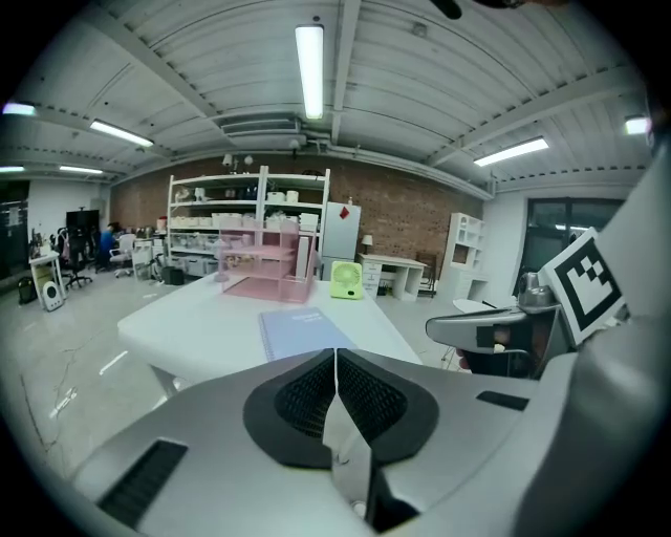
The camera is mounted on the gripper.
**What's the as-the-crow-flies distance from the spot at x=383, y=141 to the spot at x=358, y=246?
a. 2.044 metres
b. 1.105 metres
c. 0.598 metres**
a. 2.044 metres

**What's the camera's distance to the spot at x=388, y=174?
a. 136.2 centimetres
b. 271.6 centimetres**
b. 271.6 centimetres

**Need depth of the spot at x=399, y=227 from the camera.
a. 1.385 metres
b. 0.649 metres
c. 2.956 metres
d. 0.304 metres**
c. 2.956 metres

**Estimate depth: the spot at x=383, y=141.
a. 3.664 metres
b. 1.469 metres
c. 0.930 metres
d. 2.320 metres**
d. 2.320 metres

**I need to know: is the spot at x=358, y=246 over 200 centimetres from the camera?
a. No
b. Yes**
b. Yes

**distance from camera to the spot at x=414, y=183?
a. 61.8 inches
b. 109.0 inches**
b. 109.0 inches

